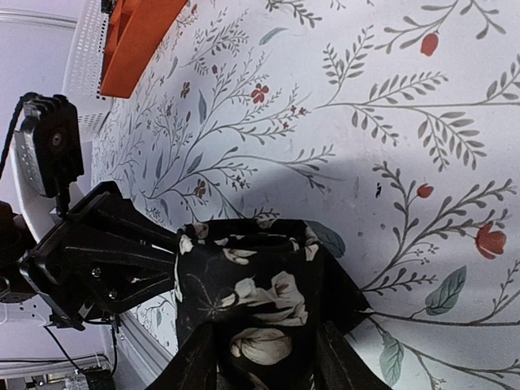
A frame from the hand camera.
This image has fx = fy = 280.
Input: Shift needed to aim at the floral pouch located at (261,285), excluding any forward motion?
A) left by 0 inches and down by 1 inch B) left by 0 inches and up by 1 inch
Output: B) left by 0 inches and up by 1 inch
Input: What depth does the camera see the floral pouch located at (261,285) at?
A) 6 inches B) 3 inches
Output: B) 3 inches
